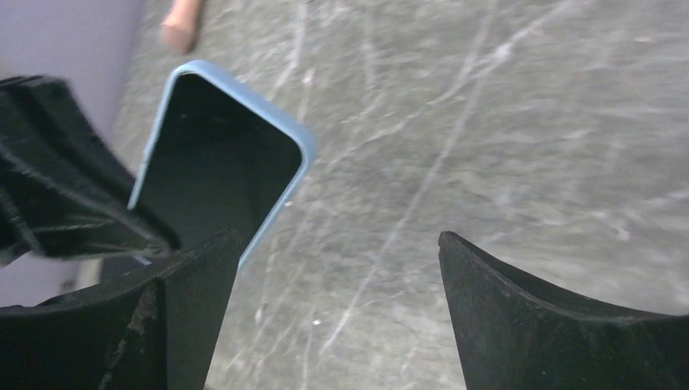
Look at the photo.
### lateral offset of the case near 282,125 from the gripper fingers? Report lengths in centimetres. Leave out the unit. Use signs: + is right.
-2.5

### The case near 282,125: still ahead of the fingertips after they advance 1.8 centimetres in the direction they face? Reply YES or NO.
YES

